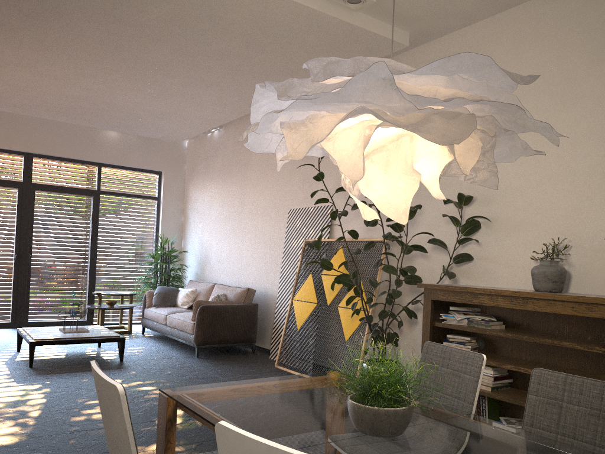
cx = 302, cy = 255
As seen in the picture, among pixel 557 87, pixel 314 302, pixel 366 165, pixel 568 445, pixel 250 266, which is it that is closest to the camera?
pixel 366 165

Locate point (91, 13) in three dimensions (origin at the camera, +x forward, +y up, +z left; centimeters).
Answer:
(465, 215, 188)

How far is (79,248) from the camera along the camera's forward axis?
925cm

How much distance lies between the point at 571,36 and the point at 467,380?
9.96ft

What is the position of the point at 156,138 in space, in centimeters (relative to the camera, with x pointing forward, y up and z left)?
(948, 212, 264)

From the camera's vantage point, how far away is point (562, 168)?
13.2 ft

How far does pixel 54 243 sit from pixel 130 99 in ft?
10.8

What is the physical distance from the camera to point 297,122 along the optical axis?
1765 millimetres

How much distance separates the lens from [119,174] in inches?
379

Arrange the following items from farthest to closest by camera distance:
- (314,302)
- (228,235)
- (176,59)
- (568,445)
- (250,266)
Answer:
(228,235), (250,266), (314,302), (176,59), (568,445)

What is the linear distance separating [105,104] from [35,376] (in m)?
3.97

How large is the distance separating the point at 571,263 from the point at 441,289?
98 centimetres

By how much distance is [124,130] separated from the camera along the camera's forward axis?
29.6 ft

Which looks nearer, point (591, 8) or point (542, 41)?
point (591, 8)

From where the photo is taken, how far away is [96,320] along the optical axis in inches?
371

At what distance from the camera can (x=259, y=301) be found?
25.2 feet

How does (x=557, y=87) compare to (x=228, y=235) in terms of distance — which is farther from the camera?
(x=228, y=235)

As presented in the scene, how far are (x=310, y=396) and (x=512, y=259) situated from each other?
2717 millimetres

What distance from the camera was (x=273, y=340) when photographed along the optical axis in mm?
6950

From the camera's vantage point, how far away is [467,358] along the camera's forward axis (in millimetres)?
2486

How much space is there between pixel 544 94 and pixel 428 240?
1619 mm

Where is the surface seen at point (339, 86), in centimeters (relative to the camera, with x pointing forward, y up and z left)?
(148, 48, -10)

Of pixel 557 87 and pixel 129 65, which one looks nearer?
pixel 557 87
